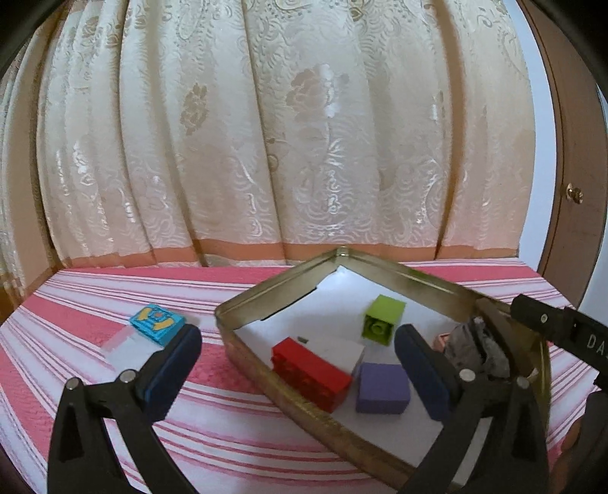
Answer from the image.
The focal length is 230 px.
closer to camera (the cream curtain at (266,133) vs the red brick at (310,374)):
The red brick.
the purple block at (382,388) camera range:
14.4 centimetres.
measured distance the grey stone at (473,348) to the green brick at (382,319):
9.1 centimetres.
the green brick at (382,319) z distance from camera:
20.0 centimetres.
foreground pick, the shallow metal tin tray at (266,300) vs the spot at (177,264):
The shallow metal tin tray at (266,300).
the spot at (325,426) depth:
11.1 centimetres.
the grey stone at (473,348) depth (from camera):
12.9 centimetres.
